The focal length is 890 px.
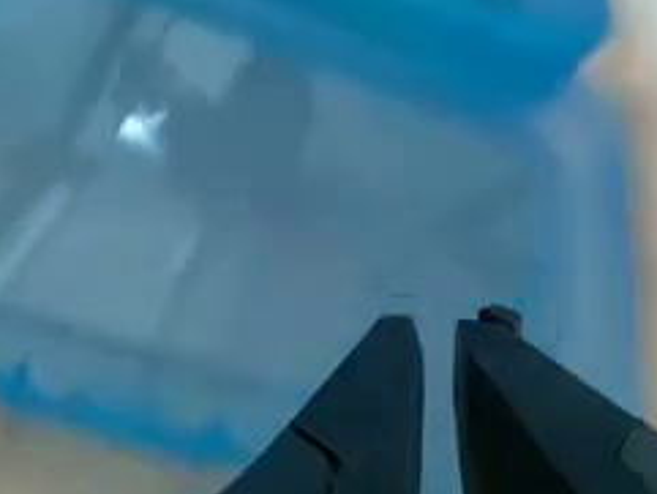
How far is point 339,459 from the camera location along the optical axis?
0.070 metres

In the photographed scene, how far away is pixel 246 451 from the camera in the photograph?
0.185 m

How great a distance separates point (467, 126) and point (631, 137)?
73 millimetres

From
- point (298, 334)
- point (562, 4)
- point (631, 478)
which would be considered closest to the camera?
point (631, 478)

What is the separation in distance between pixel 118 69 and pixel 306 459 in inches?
7.67

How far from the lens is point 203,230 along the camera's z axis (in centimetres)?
22.1

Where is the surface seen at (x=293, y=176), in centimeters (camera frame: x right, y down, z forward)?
(-1.0, -2.0, 24.3)

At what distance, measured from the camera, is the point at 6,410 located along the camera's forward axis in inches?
6.91

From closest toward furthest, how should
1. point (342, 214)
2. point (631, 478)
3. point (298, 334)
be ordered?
point (631, 478), point (298, 334), point (342, 214)

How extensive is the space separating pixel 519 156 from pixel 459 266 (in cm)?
5.7

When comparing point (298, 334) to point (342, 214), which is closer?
point (298, 334)

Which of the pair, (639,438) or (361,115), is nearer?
(639,438)

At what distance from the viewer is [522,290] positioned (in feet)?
0.811

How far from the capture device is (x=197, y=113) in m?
0.245

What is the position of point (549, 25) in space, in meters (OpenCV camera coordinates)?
(0.068, -0.068, 0.265)

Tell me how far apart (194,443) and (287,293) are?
1.88 inches

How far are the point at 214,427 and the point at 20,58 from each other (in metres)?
0.115

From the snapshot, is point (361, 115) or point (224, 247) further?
point (361, 115)

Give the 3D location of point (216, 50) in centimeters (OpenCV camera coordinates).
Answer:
(-3.4, -5.9, 26.3)

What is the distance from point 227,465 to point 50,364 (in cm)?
4.1

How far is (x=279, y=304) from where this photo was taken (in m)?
0.215

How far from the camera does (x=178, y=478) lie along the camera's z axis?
179 millimetres

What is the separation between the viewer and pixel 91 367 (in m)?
0.185
